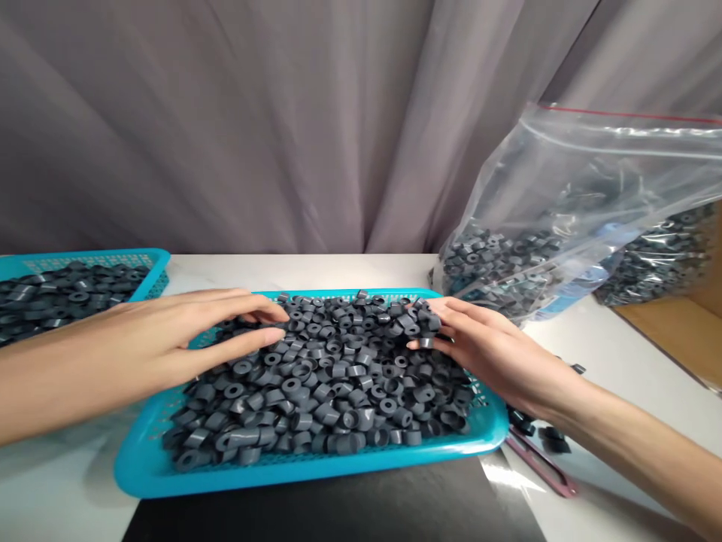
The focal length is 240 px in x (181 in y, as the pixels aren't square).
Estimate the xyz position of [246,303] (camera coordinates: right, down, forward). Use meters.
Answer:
(-0.082, 0.031, 0.178)

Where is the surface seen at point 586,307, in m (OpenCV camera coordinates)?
(0.384, 0.082, 0.382)

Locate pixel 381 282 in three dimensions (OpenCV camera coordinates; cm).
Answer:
(3.5, 2.5, 39.8)

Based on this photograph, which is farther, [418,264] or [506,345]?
[418,264]

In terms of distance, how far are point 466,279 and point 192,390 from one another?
30.3 cm

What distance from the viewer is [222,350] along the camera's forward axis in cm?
15.6

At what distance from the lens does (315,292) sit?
30.5 centimetres

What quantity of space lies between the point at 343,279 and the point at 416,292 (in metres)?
0.148

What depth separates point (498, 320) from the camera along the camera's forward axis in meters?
0.195

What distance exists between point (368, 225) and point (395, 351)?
0.269 metres

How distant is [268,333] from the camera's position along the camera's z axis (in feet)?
0.603

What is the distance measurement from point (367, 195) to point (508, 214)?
0.238 metres

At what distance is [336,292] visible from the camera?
1.020ft

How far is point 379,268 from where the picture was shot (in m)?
0.425

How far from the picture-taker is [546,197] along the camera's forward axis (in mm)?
369

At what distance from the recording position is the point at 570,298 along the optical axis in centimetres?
29.6

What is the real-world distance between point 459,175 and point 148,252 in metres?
0.490

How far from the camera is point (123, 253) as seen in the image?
0.365m

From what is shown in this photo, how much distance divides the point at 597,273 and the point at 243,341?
40.2 centimetres
